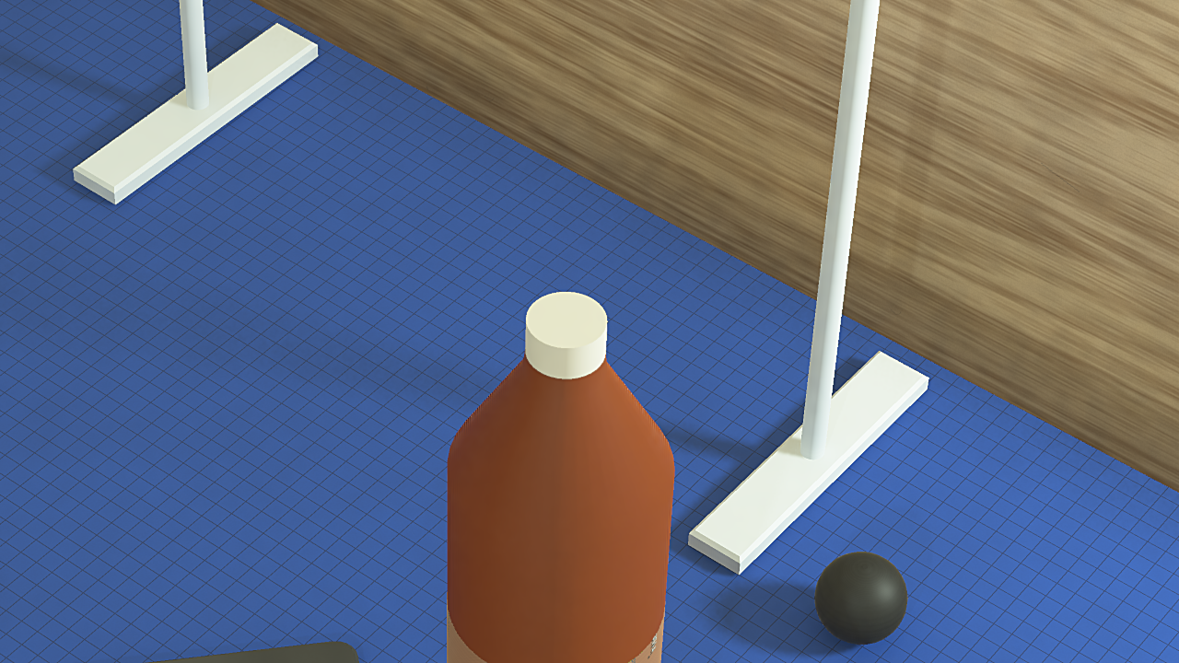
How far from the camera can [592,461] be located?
1193 millimetres

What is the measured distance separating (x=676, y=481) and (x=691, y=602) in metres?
0.08

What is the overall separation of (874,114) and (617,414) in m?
0.51

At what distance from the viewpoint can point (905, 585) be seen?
1.47 metres

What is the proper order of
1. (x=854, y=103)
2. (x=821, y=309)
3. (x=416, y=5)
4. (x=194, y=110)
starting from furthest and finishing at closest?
(x=416, y=5), (x=194, y=110), (x=821, y=309), (x=854, y=103)

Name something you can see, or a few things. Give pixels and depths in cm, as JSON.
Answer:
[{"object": "ball", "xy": [860, 598], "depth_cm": 144.7}]

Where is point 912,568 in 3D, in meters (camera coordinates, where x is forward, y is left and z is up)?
(1.511, -0.153, -0.112)

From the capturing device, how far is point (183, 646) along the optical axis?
4.797 ft

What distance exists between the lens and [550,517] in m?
1.20

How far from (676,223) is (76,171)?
35.0 cm

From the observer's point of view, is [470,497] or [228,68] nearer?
[470,497]

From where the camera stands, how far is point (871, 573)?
1451 mm

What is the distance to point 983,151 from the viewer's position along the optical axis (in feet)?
5.36

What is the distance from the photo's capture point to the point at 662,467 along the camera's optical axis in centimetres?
122.1

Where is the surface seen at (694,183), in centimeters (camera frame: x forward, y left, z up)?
(179.2, -5.9, 8.3)

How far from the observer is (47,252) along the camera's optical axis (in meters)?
1.65

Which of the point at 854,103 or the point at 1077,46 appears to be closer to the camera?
the point at 854,103

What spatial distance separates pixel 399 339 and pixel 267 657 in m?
0.22
